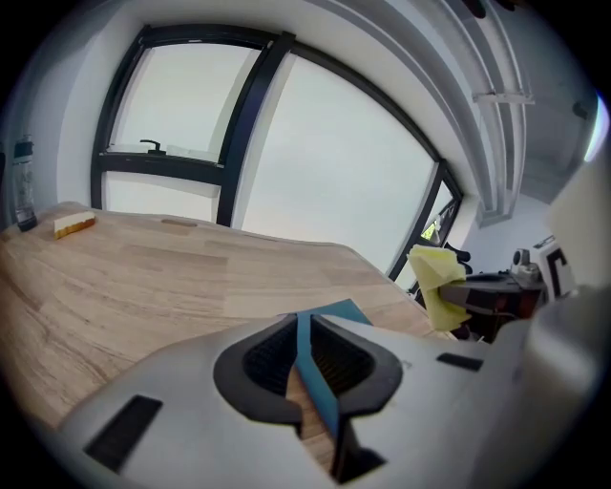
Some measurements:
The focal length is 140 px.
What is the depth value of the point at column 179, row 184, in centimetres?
Roughly 59 cm from the viewpoint.
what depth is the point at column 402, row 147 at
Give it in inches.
Its depth is about 35 in.
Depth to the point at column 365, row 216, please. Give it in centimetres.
I'd estimate 107 cm.
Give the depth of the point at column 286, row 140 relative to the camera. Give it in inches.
Roughly 28 in from the viewpoint.
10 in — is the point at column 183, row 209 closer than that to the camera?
No
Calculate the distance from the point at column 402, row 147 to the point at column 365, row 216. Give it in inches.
roughly 26 in
